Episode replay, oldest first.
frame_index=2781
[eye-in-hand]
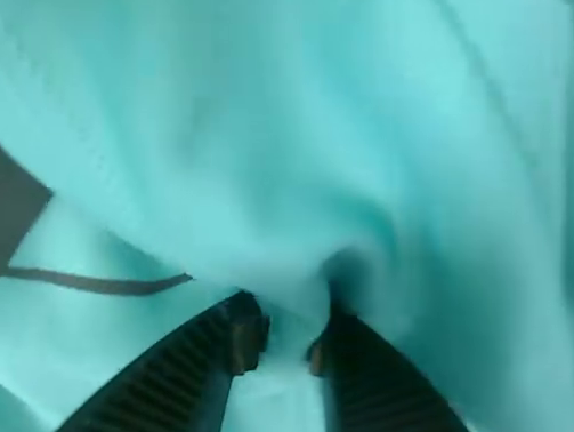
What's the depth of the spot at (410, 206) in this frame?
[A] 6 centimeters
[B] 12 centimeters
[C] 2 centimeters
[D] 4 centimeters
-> B
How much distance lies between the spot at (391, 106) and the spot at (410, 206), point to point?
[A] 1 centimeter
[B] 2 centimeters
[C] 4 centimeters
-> B
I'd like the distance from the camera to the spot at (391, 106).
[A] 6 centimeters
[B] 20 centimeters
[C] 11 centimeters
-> C
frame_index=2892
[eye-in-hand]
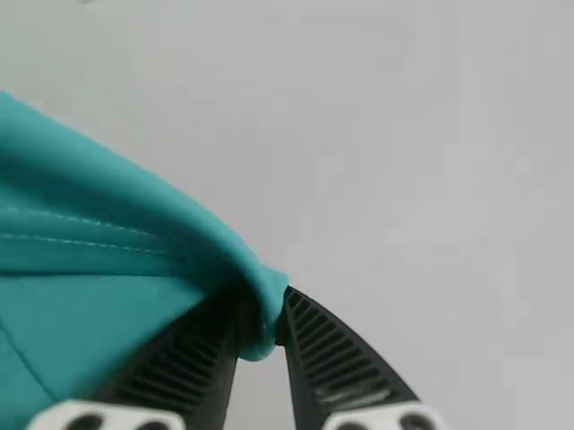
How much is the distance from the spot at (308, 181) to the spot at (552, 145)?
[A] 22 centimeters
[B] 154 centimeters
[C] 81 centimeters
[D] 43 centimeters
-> A
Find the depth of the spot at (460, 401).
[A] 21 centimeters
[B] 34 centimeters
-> B
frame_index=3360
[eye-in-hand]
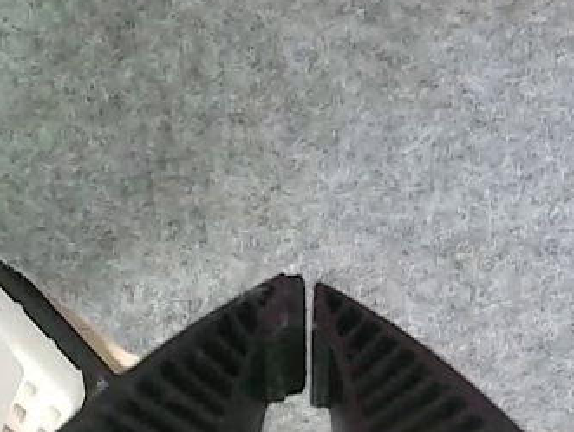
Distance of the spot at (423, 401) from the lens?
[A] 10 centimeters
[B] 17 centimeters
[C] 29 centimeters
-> A
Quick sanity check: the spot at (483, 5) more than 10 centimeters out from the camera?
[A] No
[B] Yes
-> B
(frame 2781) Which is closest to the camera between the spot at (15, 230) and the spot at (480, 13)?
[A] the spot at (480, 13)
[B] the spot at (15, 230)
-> A
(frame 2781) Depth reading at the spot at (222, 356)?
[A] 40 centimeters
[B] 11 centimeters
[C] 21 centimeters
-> B
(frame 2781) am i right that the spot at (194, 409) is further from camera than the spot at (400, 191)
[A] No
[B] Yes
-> A
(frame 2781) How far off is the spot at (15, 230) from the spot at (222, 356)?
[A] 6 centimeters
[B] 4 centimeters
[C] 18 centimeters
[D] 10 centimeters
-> A
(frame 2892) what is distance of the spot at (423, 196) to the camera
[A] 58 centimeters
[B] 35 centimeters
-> B
